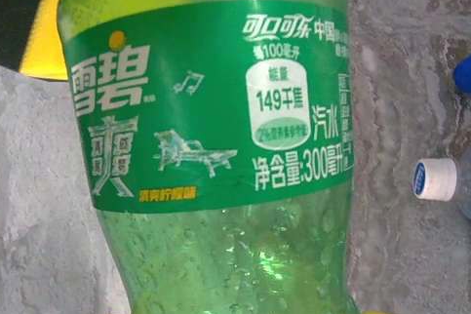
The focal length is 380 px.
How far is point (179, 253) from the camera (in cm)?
6.4
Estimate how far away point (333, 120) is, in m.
0.067
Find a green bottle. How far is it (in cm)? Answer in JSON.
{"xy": [226, 204], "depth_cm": 6.1}
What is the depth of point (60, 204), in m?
0.332
